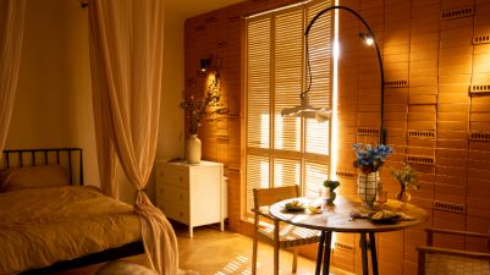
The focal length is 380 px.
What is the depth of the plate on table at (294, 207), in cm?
242.6
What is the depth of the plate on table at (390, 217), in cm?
218.9
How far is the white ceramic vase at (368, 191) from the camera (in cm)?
251.0
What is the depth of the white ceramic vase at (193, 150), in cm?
442.2
